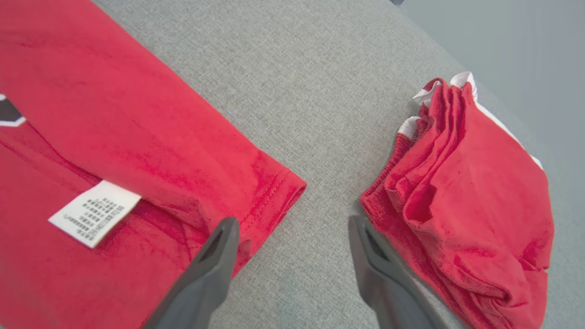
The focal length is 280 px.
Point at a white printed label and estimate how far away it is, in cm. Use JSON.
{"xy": [91, 215], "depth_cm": 12.7}
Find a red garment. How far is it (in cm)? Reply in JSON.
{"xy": [457, 205], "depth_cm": 17.4}
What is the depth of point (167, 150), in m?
0.15
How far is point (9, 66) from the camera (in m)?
0.14
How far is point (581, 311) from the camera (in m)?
0.26
